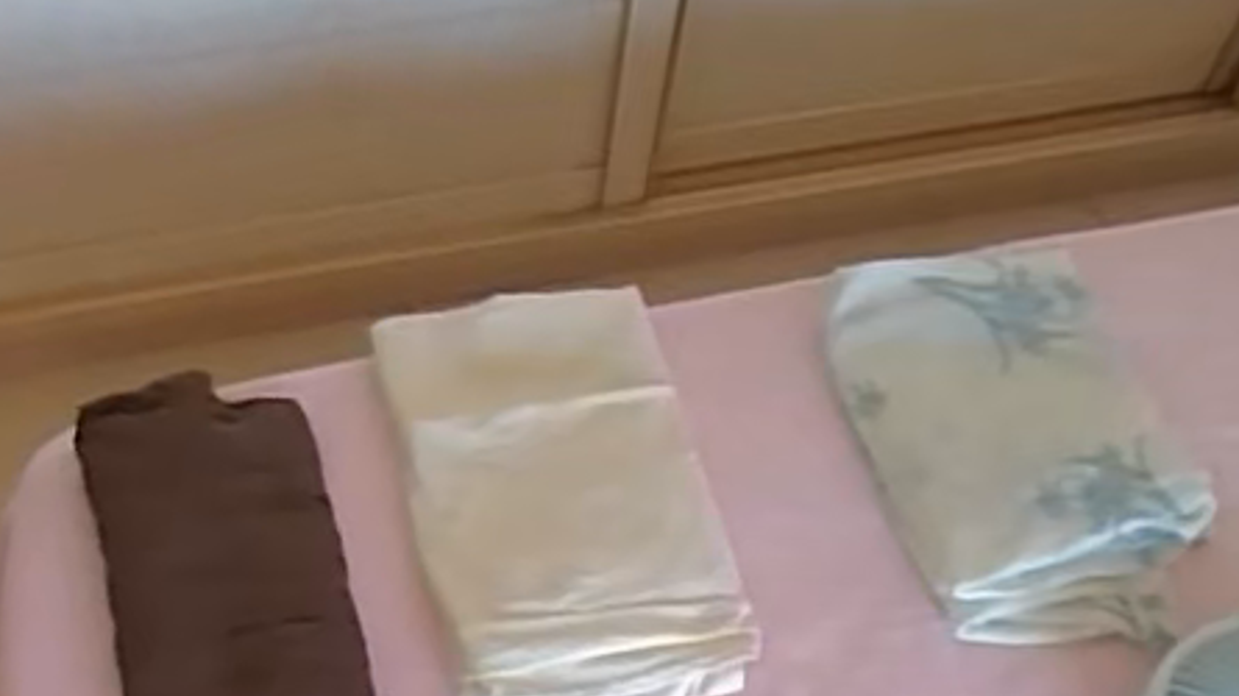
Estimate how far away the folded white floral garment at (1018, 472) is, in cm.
101.7
